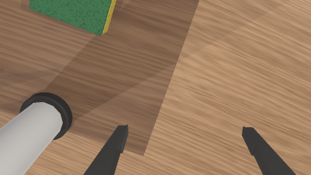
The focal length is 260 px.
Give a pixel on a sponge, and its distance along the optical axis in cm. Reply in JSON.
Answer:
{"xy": [76, 2], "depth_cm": 37.8}

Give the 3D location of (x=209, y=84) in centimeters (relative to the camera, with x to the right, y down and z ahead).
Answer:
(9.2, -0.5, 44.0)

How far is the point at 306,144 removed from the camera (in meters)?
0.462

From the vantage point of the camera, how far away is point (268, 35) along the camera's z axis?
40.3 cm

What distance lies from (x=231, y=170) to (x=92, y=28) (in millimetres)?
358

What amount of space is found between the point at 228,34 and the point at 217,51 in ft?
0.101

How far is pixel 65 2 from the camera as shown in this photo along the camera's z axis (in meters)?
0.380

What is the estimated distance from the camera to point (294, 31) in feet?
1.304

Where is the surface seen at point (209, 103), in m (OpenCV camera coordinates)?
(0.095, 0.028, 0.452)

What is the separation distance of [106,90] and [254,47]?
258 millimetres

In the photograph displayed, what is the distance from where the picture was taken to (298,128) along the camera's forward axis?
45.2 centimetres

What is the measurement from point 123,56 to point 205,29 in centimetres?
14.0

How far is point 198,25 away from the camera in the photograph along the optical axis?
408 millimetres

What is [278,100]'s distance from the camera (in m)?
0.438

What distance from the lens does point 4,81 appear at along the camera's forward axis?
0.473m
